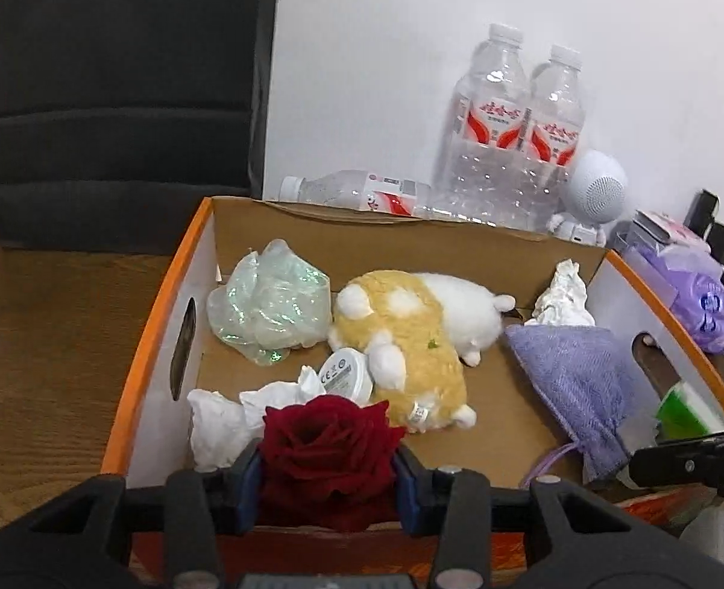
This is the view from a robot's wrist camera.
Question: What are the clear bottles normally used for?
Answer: Holding drinks such as water

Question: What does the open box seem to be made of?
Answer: Cardboard

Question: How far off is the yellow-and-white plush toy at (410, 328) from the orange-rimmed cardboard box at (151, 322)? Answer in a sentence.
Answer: From the orange-rimmed cardboard box at (151, 322) to the yellow-and-white plush toy at (410, 328) it is 0.131 meters.

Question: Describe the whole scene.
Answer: A gripper holds a dark red rose at the near edge of an open box with orange rims. Inside the box are plush toys, crumpled white tissues, a translucent plastic bag and a purple pouch. Behind it, clear bottles and a round white device stand near a white wall.

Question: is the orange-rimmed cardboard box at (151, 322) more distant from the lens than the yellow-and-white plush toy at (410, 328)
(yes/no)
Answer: No.

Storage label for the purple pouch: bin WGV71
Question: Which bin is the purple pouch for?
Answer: Bin WGV71

